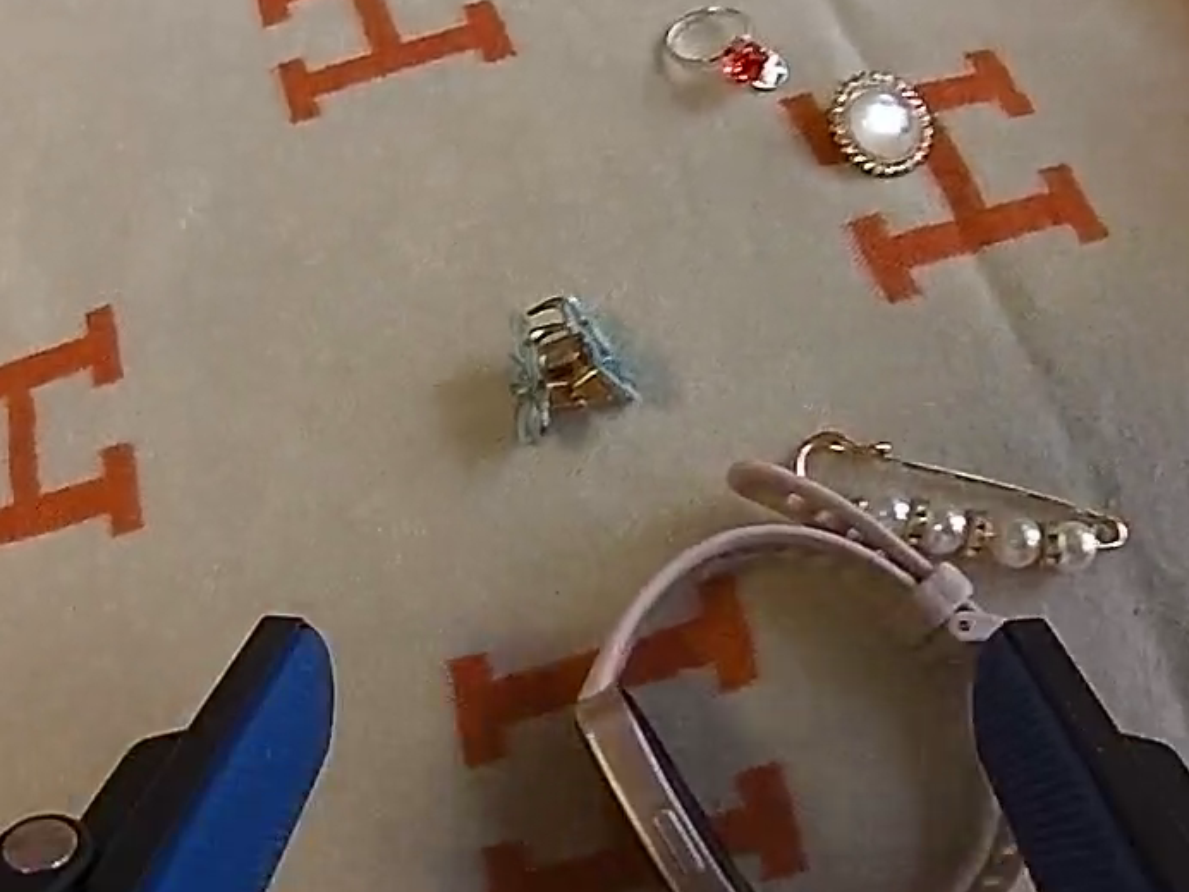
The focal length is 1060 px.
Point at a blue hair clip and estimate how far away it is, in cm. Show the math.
Location: (571, 368)
Edge pixels: (510, 381), (616, 340)
Size in pixels = √((616 − 510)² + (381 − 340)²) = 114 px
Actual size ≈ 1.8 cm
Depth = focal length × actual size / size in pixels = 1060 × 1.8 / 114 = 16.7 cm
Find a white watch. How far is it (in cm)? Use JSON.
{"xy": [734, 798], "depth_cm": 14.1}
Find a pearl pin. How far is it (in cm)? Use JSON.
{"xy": [952, 526], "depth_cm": 15.2}
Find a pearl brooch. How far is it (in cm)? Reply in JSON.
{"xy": [884, 122], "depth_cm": 18.1}
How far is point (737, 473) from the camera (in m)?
0.159
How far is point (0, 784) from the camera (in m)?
0.143
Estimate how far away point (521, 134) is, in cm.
18.7
